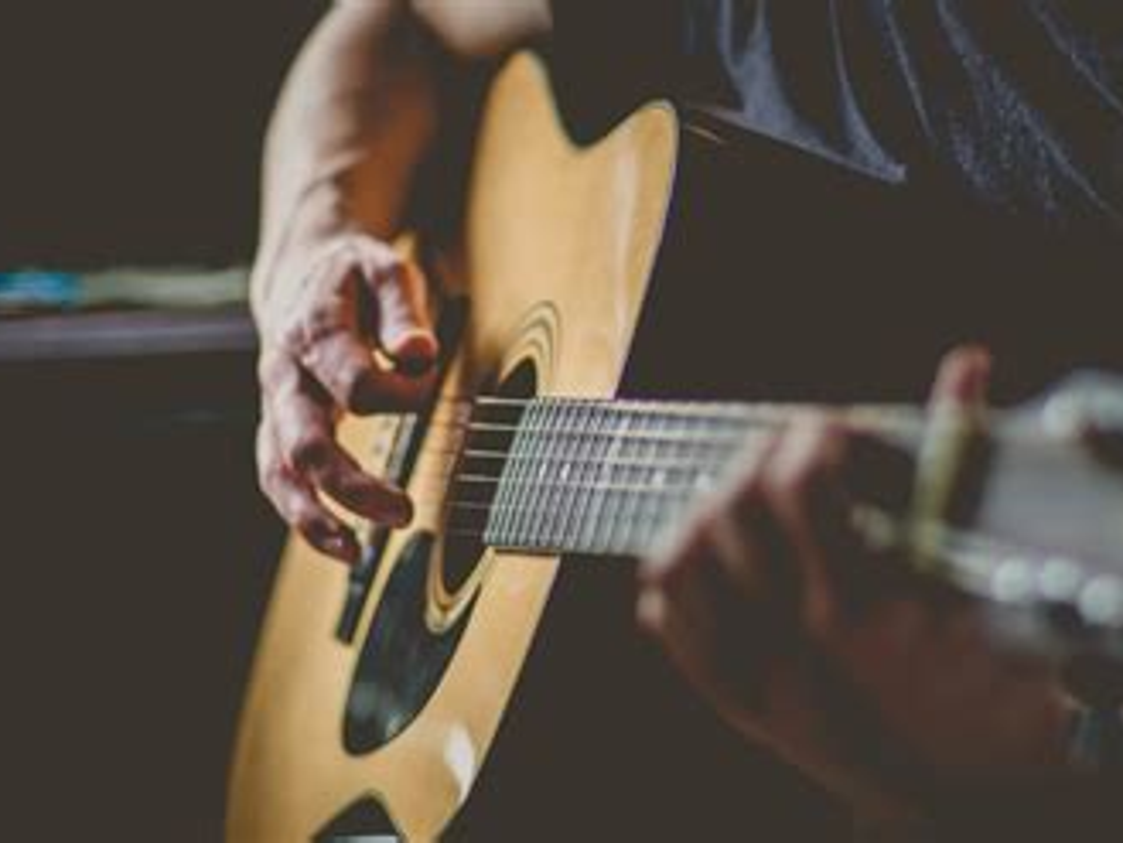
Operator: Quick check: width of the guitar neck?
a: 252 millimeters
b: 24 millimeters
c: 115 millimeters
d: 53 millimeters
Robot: d: 53 millimeters
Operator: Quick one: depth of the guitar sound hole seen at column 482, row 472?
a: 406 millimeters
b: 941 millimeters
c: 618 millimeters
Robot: b: 941 millimeters
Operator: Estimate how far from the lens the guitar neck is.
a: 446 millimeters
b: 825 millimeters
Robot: b: 825 millimeters
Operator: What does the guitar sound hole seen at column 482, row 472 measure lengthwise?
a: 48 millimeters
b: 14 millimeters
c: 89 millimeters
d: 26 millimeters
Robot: c: 89 millimeters
